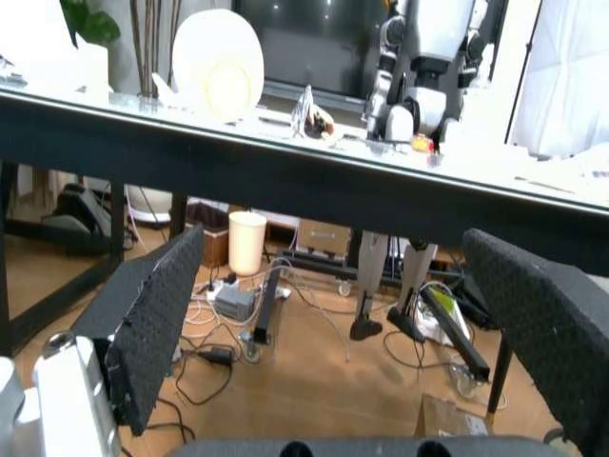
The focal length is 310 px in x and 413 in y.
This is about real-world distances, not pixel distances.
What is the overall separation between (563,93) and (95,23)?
3.179 m

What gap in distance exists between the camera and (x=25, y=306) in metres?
1.395

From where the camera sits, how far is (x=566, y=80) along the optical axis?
1.732 metres

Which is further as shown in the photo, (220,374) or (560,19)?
(560,19)

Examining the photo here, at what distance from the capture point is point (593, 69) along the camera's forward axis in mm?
1576

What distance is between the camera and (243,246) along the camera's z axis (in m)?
1.990

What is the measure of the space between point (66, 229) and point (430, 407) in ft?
6.431

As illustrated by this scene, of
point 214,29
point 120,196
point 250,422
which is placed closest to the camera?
point 214,29

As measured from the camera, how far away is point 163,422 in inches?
40.76

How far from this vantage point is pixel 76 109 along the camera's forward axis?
0.254 metres

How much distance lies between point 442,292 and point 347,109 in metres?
1.266

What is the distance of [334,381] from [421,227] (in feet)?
3.960

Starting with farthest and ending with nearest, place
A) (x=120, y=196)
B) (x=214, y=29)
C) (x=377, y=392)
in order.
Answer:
(x=120, y=196) > (x=377, y=392) > (x=214, y=29)

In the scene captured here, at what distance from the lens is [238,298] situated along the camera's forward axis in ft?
5.376

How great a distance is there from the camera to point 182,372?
1243 mm

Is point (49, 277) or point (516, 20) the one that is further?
point (516, 20)

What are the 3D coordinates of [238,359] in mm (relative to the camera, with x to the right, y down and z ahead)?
(-289, 425, 1370)

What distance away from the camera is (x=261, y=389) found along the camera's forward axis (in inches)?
49.01

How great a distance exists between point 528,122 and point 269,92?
6.024 ft

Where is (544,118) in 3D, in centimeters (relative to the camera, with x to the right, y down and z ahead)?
(147.3, -51.8, 186.9)

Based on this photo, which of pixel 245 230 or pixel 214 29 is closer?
pixel 214 29

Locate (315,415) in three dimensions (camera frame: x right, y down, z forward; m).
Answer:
(0.047, 0.532, 1.189)

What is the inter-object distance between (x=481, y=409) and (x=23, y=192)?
2919 mm
